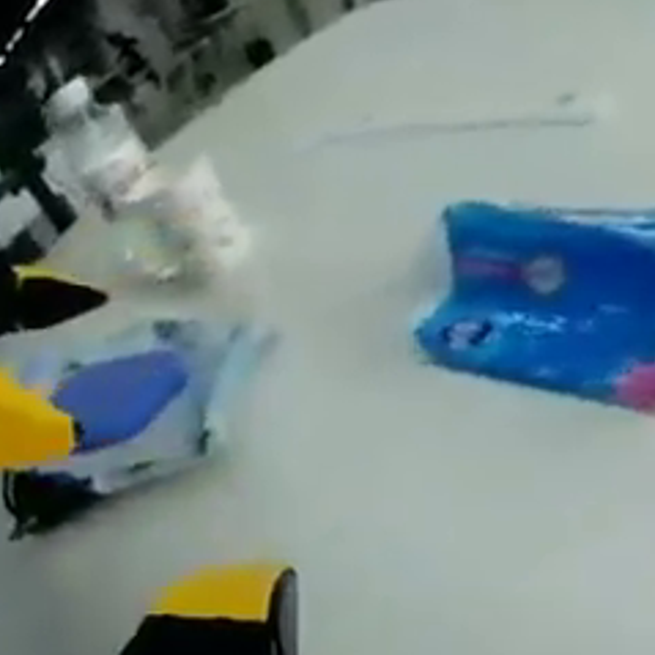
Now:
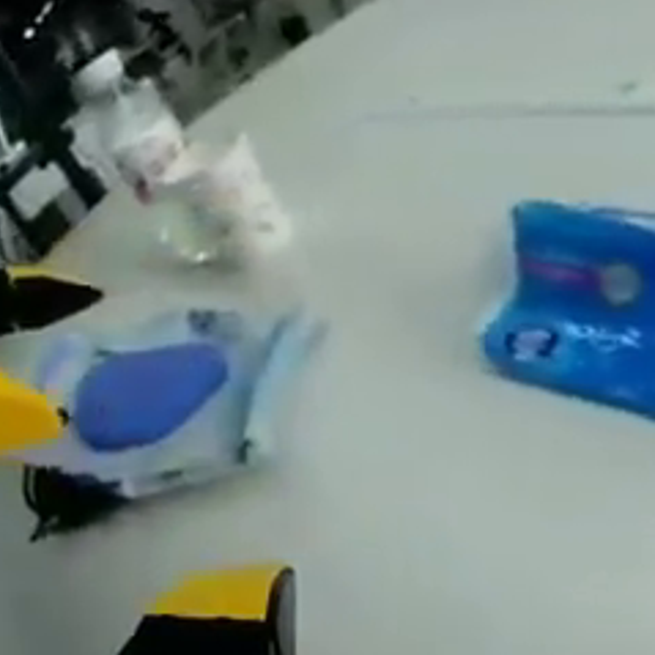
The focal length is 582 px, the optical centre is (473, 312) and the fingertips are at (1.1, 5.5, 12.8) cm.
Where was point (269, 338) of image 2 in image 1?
[227, 342]
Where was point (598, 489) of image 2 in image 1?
[524, 463]
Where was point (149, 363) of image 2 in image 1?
[118, 370]
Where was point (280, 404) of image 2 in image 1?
[237, 401]
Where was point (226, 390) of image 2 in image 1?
[187, 391]
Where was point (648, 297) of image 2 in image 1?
[571, 285]
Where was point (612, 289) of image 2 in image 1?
[538, 280]
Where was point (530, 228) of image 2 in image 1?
[463, 229]
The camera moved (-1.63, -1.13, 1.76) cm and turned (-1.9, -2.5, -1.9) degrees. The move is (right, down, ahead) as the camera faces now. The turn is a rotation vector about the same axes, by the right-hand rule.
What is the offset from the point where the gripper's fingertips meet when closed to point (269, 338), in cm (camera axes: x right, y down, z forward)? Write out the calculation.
In image 1: (227, 342)
Lens distortion: large, but it mostly cancels out here
Without the rotation = (227, 342) rotated by (1.9, 2.5, 1.9) degrees = (256, 315)
Disparity in y = 315 - 338 = -23 px
Pixels from centre = 315 - 312 = 3 px
Depth = (focal length * move down - pixels from centre * move ahead) / disparity = (582 * (-1.13) - 3 * 1.76) / (-23) = (-657.66 - 5.28) / (-23) = -662.94 / (-23) = 28.8 cm
Right of the camera ~ -10.6 cm
Down from the camera ~ 1.4 cm
From the fingertips = (right, down, depth) - fingertips = (-10.6, 1.4, 28.8) - (1.1, 5.5, 12.8) = (-11.7, -4.1, 16.0) cm
Between the fingers? no
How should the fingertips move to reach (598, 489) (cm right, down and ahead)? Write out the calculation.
In image 1: (524, 463)
Lens distortion: too large to triangulate
Depth by eye ~ 18.6 cm
Right of the camera ~ 4.2 cm
Down from the camera ~ 6.0 cm
From the fingertips = (right, down, depth) - fingertips = (4.2, 6.0, 18.6) - (1.1, 5.5, 12.8) = (3.1, 0.5, 5.8) cm
Between the fingers? no
